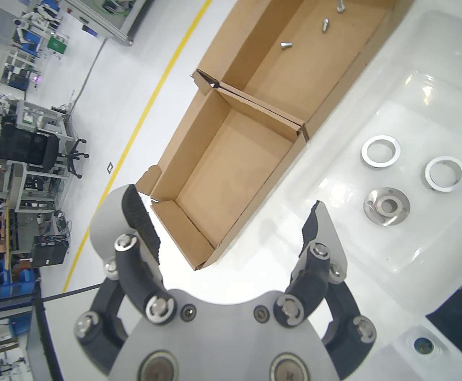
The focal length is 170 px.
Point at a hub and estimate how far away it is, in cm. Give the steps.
Pixel: (387, 206)
Edge pixels: (386, 187), (386, 226)
Apparent span = 226 - 187 = 39 px
Real span ≈ 5.7 cm
Distance = focal length * real span / apparent span = 170 * 5.7 / 39 = 24.8 cm
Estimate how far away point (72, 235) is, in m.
2.73
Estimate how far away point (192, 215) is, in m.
0.45
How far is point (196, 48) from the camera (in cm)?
157.4
